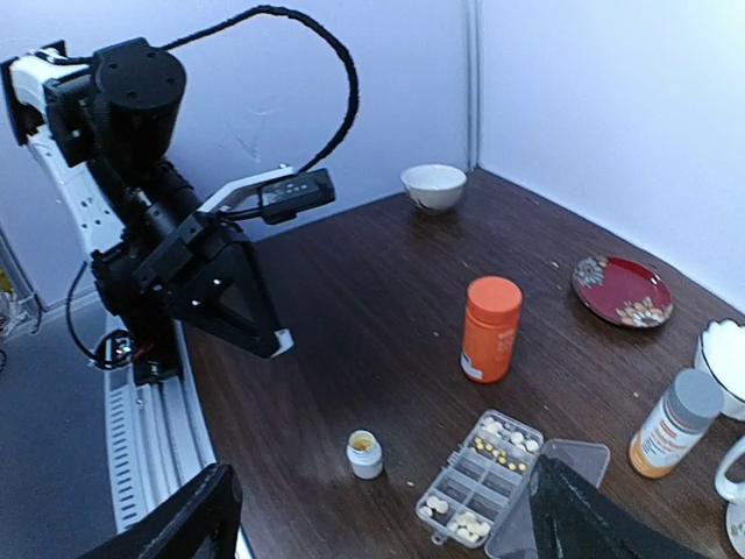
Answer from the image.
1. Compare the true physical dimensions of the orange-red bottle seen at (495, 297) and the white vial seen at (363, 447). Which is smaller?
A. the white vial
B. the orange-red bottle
A.
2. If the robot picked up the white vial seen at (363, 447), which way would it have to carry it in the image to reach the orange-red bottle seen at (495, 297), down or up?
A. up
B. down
A.
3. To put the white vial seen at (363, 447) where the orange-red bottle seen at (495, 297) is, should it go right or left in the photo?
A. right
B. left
A.
